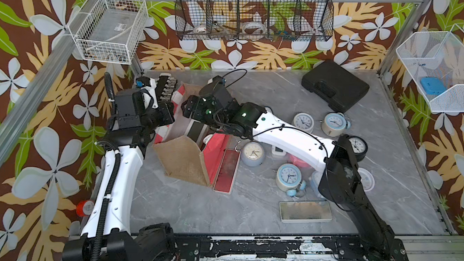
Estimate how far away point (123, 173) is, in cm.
48.0
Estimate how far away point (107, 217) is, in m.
0.419
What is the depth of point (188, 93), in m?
0.872
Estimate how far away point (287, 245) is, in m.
0.771
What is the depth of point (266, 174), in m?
0.910
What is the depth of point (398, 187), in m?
0.884
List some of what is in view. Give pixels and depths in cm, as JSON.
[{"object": "beige twin-bell alarm clock", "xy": [337, 122], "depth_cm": 100.0}, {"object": "black plastic tool case", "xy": [340, 88], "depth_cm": 109.1}, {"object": "black mounting rail", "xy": [346, 250], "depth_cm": 75.6}]
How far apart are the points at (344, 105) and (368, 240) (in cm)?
52.2
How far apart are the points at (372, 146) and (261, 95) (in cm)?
48.6
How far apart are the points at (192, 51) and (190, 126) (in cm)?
38.0
